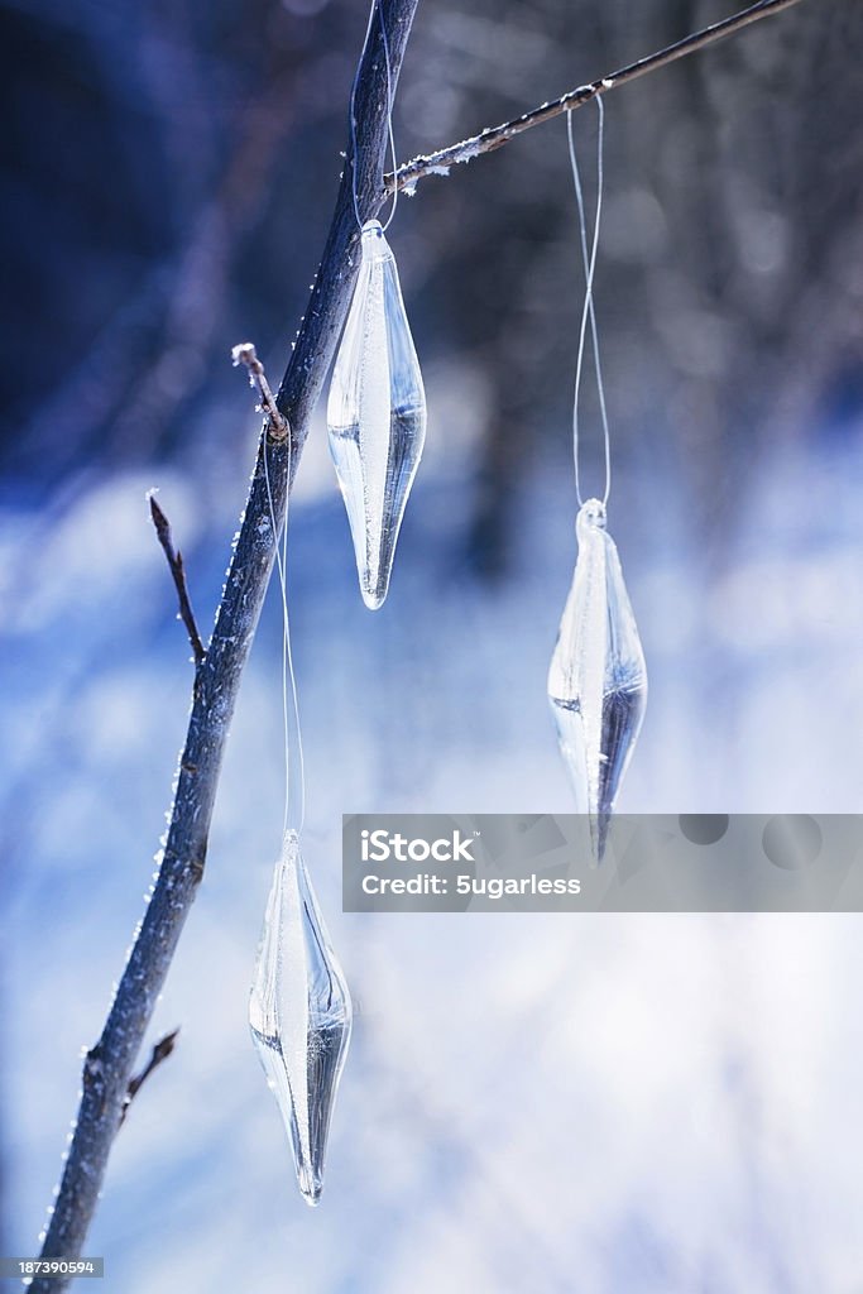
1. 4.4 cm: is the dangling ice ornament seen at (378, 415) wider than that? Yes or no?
No.
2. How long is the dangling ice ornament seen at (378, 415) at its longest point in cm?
10
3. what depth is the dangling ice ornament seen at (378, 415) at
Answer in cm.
37
